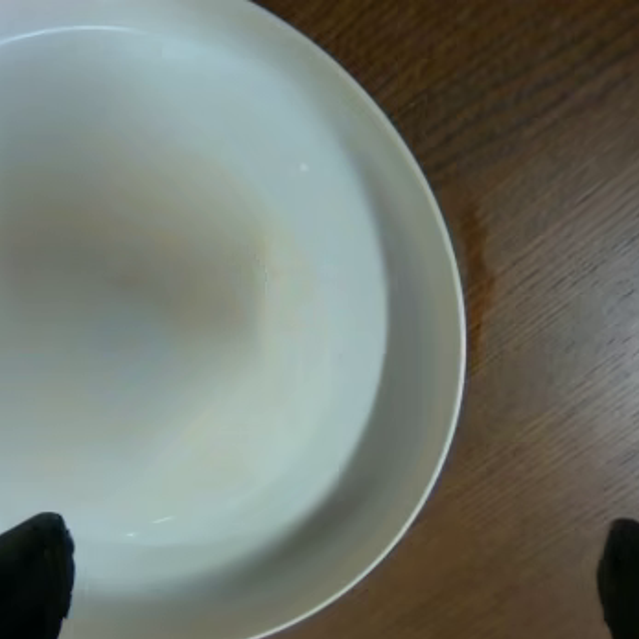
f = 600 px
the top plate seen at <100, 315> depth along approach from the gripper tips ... 9.3 centimeters.
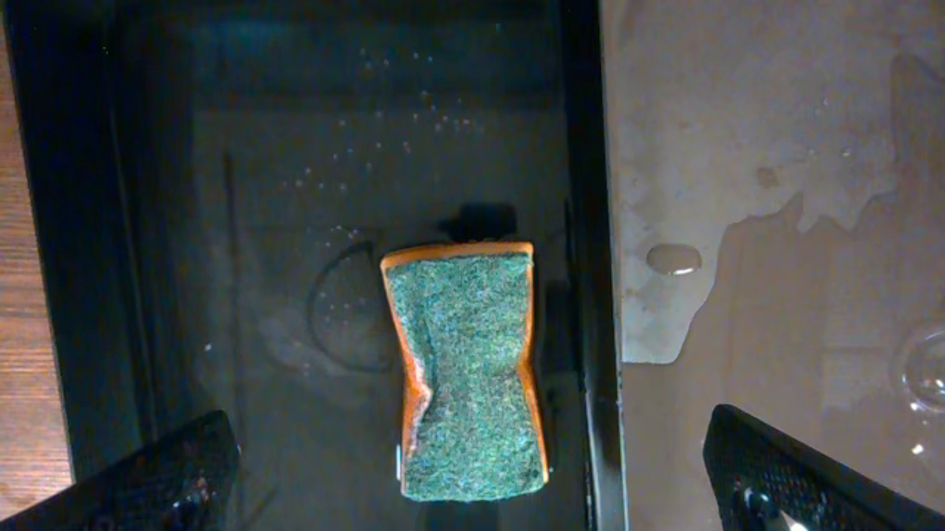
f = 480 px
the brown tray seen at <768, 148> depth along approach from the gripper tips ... 12.0 centimeters.
